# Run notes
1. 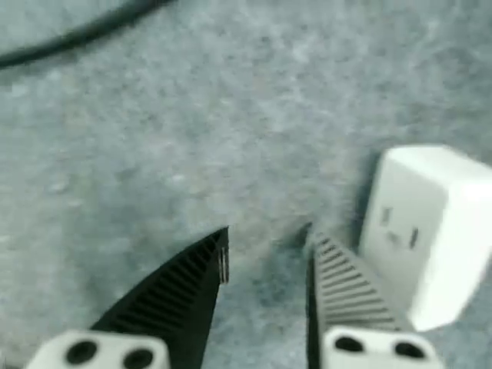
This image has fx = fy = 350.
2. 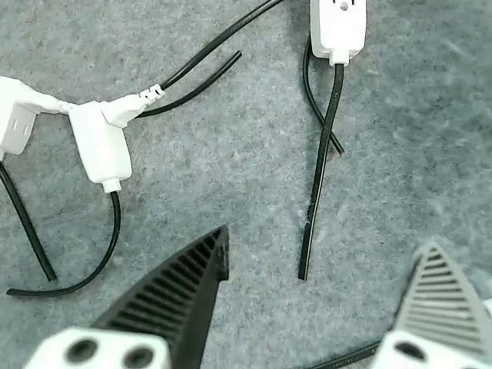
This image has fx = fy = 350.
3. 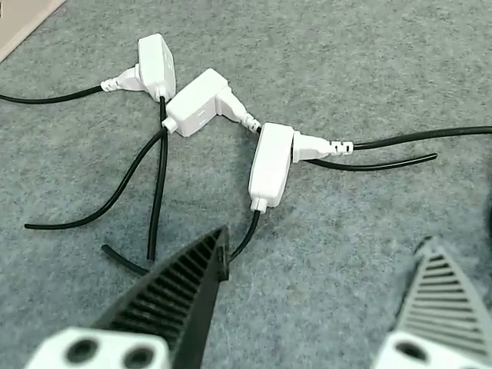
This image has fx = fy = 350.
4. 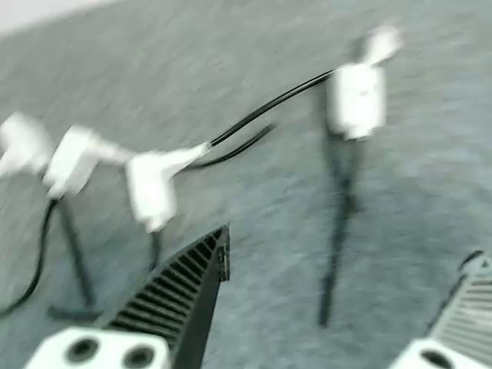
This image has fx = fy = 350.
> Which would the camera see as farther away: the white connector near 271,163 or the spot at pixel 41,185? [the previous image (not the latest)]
The farther one is the spot at pixel 41,185.
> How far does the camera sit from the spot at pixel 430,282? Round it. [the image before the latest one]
Estimated at 9 centimetres.
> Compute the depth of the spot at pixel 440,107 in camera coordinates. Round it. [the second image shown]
Close to 20 centimetres.
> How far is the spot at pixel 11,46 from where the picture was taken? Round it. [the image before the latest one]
Estimated at 33 centimetres.
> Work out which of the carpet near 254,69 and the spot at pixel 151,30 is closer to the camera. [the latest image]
That would be the carpet near 254,69.
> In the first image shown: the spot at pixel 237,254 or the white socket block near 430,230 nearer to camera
The white socket block near 430,230 is nearer the lens.
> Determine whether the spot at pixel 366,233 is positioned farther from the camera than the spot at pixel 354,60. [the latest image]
No.
